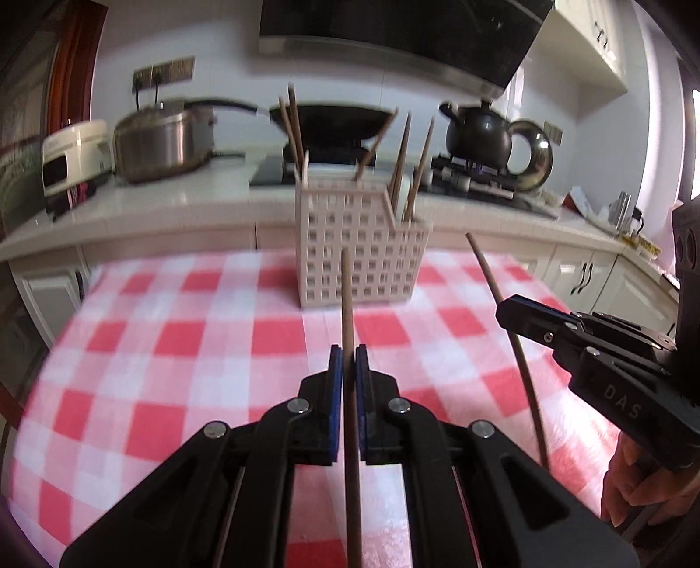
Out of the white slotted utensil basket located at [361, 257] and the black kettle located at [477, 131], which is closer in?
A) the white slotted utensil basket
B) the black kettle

A)

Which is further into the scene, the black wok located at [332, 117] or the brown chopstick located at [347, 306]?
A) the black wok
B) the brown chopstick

A)

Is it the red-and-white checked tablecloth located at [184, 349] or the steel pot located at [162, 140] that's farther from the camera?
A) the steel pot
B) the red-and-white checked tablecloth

A)

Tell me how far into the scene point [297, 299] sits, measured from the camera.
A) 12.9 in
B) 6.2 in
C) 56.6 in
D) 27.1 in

A)

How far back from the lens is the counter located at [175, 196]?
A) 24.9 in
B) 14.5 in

B)

